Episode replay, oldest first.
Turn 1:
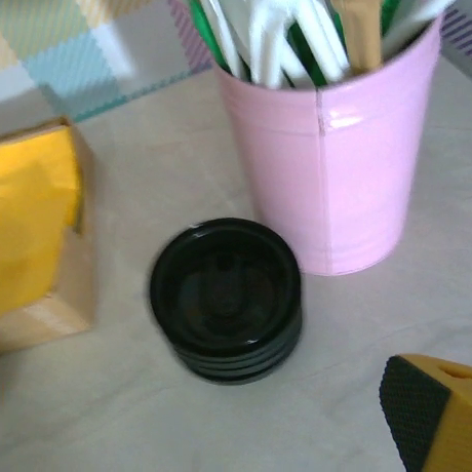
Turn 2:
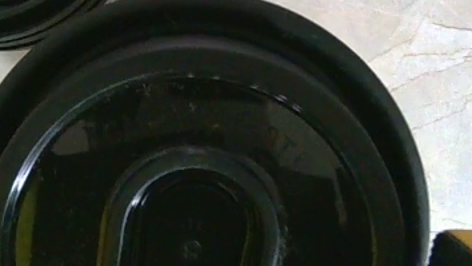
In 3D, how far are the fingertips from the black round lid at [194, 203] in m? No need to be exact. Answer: 0.01 m, roughly.
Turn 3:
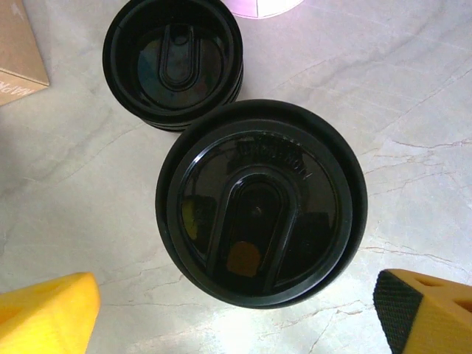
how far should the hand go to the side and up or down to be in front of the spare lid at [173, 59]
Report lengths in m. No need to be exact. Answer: That's 0.04 m left and 0.06 m up.
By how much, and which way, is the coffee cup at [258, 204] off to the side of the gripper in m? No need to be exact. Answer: Roughly 0.01 m right for the coffee cup at [258, 204].
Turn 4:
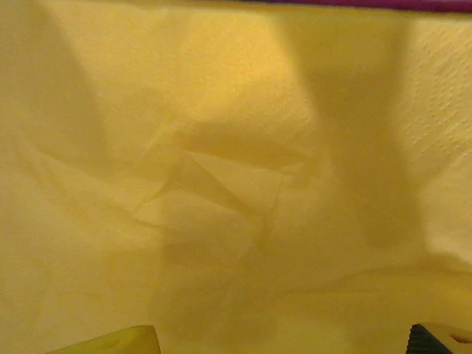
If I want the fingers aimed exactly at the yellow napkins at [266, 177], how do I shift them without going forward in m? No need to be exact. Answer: Move the gripper 0.01 m left and 0.04 m up.
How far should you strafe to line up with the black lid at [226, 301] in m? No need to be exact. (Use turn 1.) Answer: 0.03 m right or so.
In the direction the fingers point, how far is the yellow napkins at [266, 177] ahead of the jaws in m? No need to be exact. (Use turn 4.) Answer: Around 0.03 m forward.
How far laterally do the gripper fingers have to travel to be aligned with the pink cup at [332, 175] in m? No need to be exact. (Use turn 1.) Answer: 0.07 m right to line up with the pink cup at [332, 175].
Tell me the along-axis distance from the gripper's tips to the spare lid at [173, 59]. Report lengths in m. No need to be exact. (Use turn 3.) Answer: Looks like 0.15 m.
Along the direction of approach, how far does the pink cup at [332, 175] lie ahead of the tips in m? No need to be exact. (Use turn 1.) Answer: 0.12 m from the fingertips.
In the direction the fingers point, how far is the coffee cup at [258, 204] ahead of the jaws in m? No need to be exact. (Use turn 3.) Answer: Something like 0.03 m.
